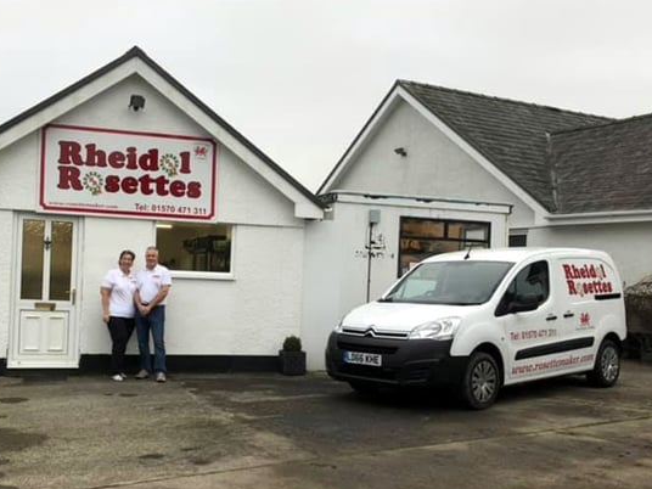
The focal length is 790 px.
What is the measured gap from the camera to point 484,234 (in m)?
13.9

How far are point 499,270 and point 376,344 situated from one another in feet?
6.63

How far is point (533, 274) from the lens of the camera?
10.2 metres

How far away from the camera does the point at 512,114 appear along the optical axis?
21.7 metres

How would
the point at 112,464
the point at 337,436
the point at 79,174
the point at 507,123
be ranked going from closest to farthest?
1. the point at 112,464
2. the point at 337,436
3. the point at 79,174
4. the point at 507,123

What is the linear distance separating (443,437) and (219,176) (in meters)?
5.98

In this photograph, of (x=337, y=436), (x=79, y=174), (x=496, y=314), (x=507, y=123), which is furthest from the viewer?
(x=507, y=123)

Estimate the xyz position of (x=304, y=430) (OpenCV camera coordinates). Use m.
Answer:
(-0.22, 1.90, 8.04)

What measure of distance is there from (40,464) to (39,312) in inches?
200

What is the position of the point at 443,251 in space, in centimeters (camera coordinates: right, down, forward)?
(201, 12, 1356)

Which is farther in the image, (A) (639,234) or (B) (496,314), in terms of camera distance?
(A) (639,234)

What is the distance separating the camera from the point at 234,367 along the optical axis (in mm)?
12126

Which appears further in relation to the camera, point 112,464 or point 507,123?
point 507,123

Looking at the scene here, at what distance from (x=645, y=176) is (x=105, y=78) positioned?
11390 mm

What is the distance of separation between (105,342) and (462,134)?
11.0 m

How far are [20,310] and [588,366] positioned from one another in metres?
7.97

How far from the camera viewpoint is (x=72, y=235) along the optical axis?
451 inches

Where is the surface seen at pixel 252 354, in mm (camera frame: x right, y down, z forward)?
(-1145, 1712, 12226)

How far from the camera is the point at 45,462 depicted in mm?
6591

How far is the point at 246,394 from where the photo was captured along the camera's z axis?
10172 millimetres

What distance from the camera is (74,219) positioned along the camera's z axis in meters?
11.4

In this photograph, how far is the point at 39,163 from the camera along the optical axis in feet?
36.8

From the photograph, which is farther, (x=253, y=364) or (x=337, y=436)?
(x=253, y=364)
